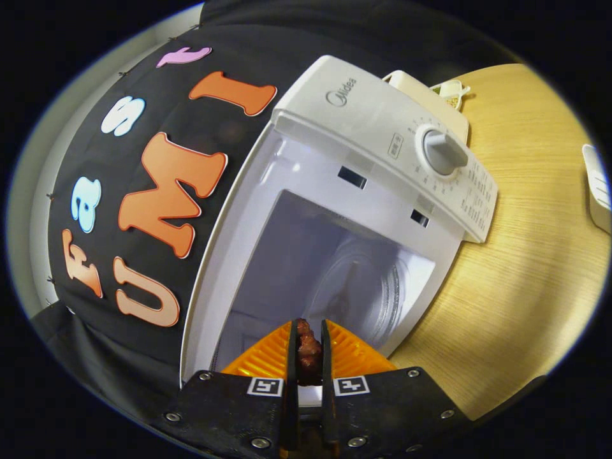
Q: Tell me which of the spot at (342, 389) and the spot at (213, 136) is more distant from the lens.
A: The spot at (213, 136).
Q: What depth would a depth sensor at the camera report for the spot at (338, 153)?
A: 12.4 centimetres.
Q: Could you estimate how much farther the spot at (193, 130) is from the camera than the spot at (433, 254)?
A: 31.2 centimetres.
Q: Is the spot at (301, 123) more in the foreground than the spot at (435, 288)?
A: Yes.
